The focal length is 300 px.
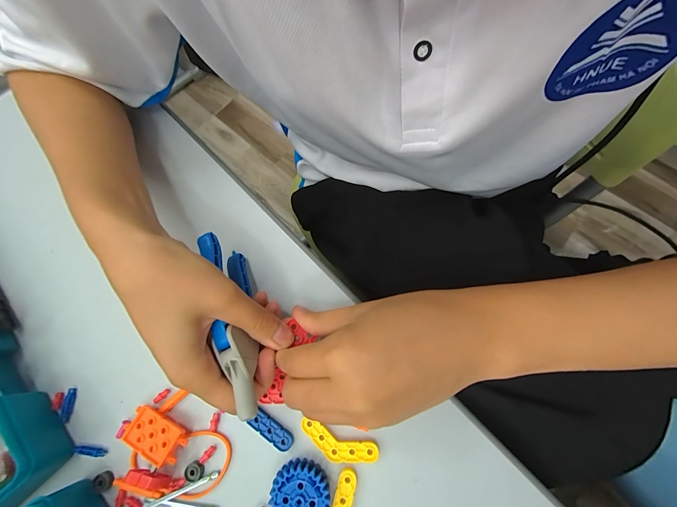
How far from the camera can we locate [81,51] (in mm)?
214

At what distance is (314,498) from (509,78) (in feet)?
0.954

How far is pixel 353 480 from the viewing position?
207 mm

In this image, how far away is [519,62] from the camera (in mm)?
169

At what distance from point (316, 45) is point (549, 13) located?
0.123 meters

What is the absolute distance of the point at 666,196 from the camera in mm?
985

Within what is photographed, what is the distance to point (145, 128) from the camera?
1.019ft

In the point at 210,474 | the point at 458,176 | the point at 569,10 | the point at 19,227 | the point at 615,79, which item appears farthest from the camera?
the point at 19,227

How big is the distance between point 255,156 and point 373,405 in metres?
1.075

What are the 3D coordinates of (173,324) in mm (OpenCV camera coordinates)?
(-91, 40, 165)

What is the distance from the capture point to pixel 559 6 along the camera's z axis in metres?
0.146

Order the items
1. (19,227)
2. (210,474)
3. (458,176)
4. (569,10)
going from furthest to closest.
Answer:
(19,227)
(458,176)
(210,474)
(569,10)

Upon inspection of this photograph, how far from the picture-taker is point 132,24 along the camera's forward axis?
19.8 centimetres

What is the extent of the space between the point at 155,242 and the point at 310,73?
0.464 feet

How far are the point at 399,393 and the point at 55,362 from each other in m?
0.285

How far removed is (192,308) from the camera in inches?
6.66

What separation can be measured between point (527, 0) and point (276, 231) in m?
0.222

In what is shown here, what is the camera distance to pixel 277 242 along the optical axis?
0.268 meters

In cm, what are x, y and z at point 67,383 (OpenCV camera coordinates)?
(-22.1, 10.6, 24.3)

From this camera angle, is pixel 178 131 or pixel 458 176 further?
pixel 178 131

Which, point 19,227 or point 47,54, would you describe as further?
point 19,227

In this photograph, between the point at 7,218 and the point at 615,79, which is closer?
the point at 615,79

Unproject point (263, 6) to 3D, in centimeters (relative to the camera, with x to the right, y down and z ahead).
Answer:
(-4.1, -13.5, 16.3)
